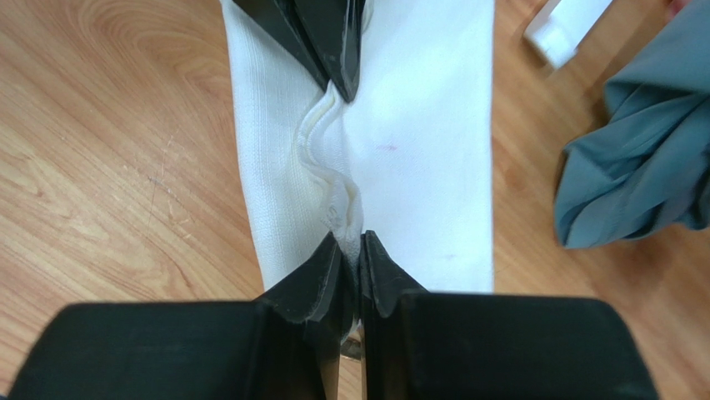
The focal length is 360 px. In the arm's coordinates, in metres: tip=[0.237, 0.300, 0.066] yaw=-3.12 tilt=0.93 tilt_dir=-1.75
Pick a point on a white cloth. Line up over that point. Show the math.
White cloth: at (373, 164)
Spot straight below the gripper: (324, 230)
Offset right in the image ≈ 0.030 m
Offset up in the image ≈ 0.038 m
Image right, in the arm's axes = (cos(yaw), sin(yaw)) = (cos(-3.12), sin(-3.12)) = (-1.000, -0.022)
Image up, in the arm's axes = (-sin(yaw), cos(yaw)) = (0.022, -1.000)
Move = offset right * image right + offset up * image up = 0.030 * (-1.000, -0.022) + 0.038 * (0.022, -1.000) = (-0.029, -0.039) m
Goal = tip + move = (0.237, 0.300) + (-0.029, -0.039) = (0.208, 0.261) m
Length of the move = sqrt((-0.029)^2 + (-0.039)^2) = 0.049 m
Lined up before the move (within 0.02 m)? 0.049 >= 0.02, so no
